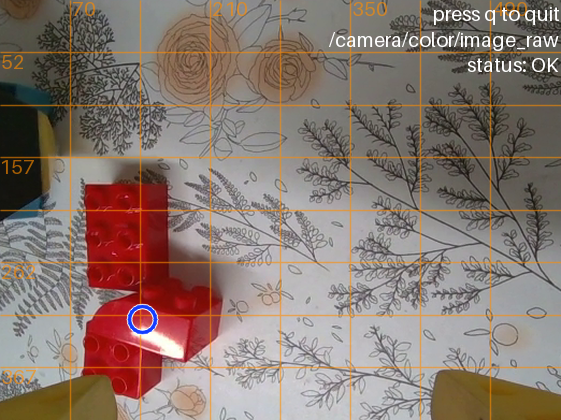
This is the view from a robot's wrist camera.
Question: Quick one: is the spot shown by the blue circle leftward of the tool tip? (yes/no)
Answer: Yes.

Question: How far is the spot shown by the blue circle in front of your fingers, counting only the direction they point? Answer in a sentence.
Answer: Along where the gripper points, the separation between its tips and the spot shown by the blue circle is 7.2 cm.

